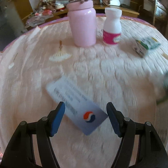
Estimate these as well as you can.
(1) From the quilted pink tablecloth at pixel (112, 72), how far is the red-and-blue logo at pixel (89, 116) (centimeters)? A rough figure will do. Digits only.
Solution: 10
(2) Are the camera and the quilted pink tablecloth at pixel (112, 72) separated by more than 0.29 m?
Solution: no
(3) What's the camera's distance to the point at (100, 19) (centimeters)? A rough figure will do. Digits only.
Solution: 30
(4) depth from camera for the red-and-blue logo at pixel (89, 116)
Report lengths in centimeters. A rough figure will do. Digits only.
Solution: 12
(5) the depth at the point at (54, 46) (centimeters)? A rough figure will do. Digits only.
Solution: 22
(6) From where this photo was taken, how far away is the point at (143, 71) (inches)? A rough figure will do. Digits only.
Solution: 6
